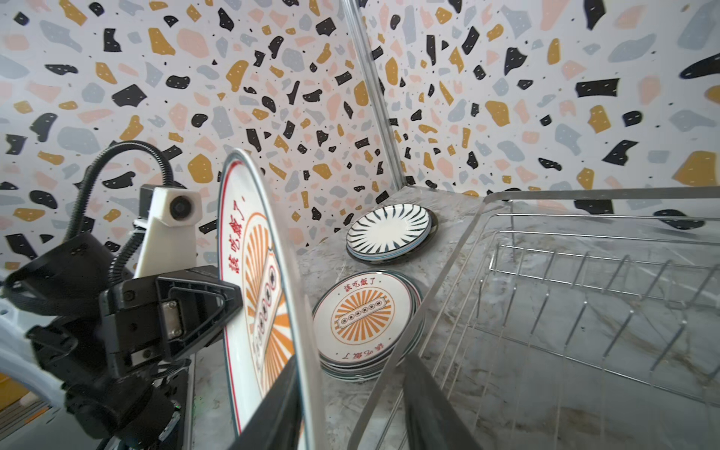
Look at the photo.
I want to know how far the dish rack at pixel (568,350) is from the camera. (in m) 0.293m
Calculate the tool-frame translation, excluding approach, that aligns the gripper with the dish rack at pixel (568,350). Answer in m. right by 0.253m and down by 0.169m
